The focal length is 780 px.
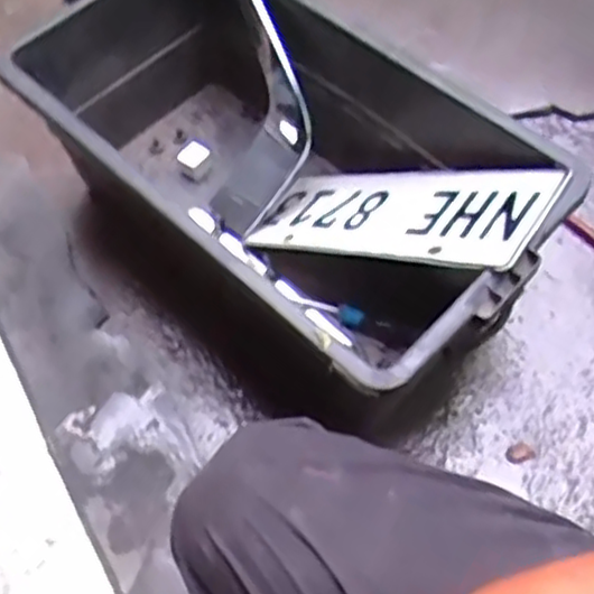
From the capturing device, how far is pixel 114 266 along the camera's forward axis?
0.956 meters

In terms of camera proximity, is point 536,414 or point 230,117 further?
point 230,117

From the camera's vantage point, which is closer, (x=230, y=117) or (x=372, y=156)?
(x=372, y=156)

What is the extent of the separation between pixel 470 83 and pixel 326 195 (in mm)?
307

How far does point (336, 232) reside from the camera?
0.840 metres

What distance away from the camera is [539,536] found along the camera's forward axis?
1.683 ft

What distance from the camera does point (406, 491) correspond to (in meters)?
0.523

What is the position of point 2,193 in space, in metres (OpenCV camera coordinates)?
(-0.381, -0.134, 1.008)

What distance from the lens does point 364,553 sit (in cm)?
50.3

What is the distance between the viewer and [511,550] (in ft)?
1.649

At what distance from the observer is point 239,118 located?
40.55 inches

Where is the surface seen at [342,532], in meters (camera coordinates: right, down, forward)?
(0.029, 0.150, 0.510)

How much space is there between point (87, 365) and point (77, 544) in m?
0.196

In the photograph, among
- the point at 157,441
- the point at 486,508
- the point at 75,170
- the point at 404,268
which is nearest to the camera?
the point at 486,508

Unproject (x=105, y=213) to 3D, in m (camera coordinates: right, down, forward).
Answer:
(-0.242, -0.106, 0.988)

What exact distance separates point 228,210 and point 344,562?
0.567m

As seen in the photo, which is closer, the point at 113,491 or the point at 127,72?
the point at 113,491

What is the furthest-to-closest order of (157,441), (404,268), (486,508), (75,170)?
1. (75,170)
2. (157,441)
3. (404,268)
4. (486,508)

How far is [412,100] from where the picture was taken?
826 millimetres

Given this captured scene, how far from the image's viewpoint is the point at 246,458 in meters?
0.561

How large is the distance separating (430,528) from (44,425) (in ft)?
1.621

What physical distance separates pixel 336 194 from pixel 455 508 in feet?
1.516

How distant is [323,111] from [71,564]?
0.566 m
